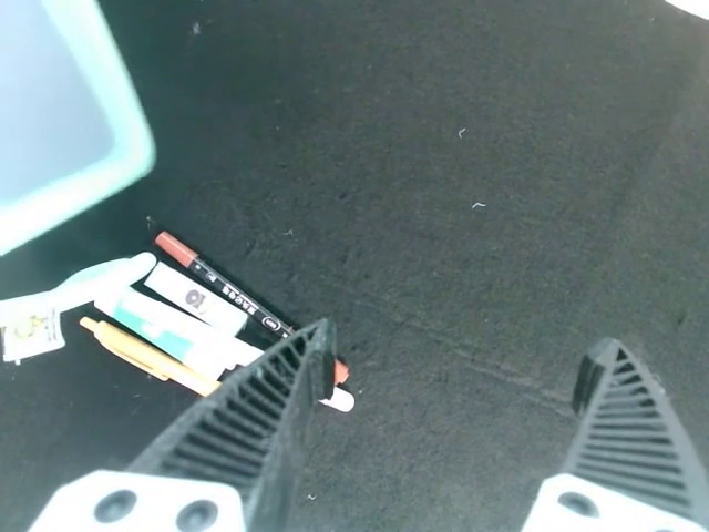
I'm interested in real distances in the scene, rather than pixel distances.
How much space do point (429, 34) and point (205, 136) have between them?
0.178 meters

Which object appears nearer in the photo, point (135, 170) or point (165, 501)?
point (165, 501)

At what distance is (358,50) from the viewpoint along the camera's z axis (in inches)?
14.26

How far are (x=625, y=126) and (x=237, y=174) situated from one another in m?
0.282

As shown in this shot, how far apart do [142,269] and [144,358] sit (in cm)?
5.4

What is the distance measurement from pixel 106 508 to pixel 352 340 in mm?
252

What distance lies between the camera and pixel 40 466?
0.964 feet

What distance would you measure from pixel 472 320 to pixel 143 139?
0.247 meters

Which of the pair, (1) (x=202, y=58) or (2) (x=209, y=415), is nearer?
(2) (x=209, y=415)

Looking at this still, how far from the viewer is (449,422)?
32.1cm

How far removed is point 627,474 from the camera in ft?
0.262

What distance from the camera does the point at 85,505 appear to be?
0.235ft

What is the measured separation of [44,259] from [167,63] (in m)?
0.152

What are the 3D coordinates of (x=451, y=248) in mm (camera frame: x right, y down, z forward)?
(69, -7, 340)

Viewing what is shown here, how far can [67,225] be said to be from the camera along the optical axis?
0.319 metres

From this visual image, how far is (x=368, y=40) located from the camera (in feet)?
1.196

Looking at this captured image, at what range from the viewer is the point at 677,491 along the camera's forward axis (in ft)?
0.247

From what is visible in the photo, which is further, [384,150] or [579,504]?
[384,150]

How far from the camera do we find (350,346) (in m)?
0.322

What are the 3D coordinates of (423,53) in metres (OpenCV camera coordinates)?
(0.054, -0.149, 0.366)

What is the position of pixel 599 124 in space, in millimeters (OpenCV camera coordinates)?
(183, -98, 368)
